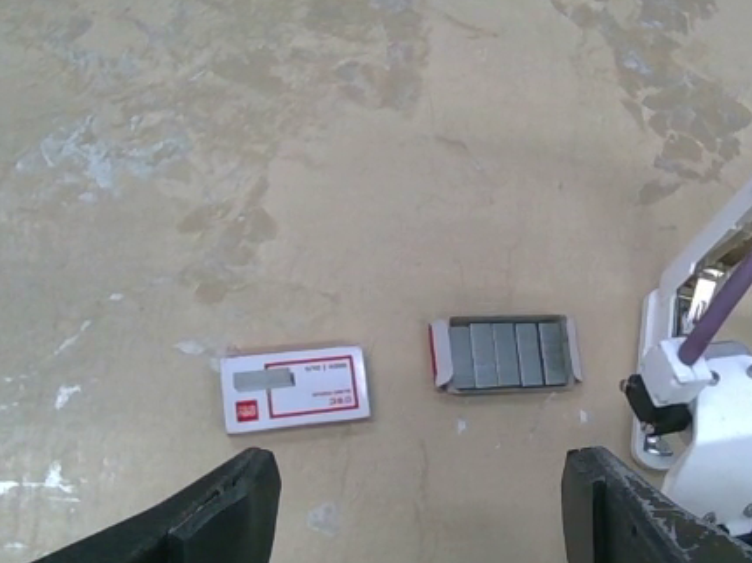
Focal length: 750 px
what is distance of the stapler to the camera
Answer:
around 388 millimetres
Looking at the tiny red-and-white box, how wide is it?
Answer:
around 36 millimetres
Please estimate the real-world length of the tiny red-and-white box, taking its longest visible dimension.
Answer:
around 67 millimetres
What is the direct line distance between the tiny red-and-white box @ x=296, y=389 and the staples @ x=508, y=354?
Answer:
around 114 millimetres
